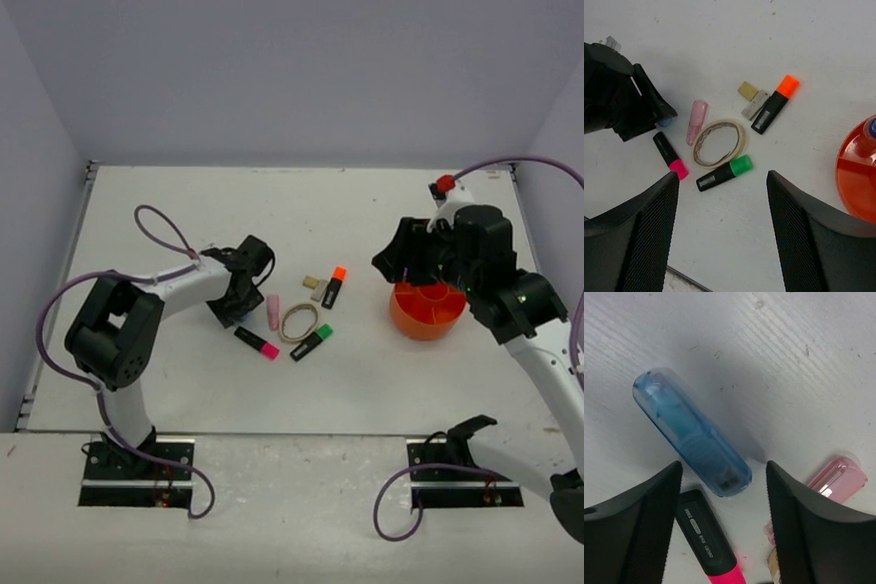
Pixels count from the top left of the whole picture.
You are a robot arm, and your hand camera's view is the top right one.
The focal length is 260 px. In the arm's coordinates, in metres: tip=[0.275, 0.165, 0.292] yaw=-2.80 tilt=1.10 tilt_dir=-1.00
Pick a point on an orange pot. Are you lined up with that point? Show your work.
Orange pot: at (855, 199)
Going straight down, the gripper lands at: (798, 178)
Gap right in the image ≈ 0.076 m
Gap up in the image ≈ -0.027 m
Image right, in the arm's axes = (cos(yaw), sin(yaw)) = (cos(-2.80), sin(-2.80)) = (-0.942, -0.335)
Image up, in the arm's axes = (-sin(yaw), cos(yaw)) = (0.335, -0.942)
Move = gap right * image right + gap up * image up = 0.076 * (-0.942, -0.335) + (-0.027) * (0.335, -0.942) = (-0.081, 0.000) m
Goal = tip + move = (0.275, 0.165) + (-0.081, 0.000) = (0.194, 0.165) m
Distance to move = sqrt((-0.081)^2 + 0.000^2) = 0.081 m
Lined up (within 0.02 m)? 0.081 >= 0.02, so no
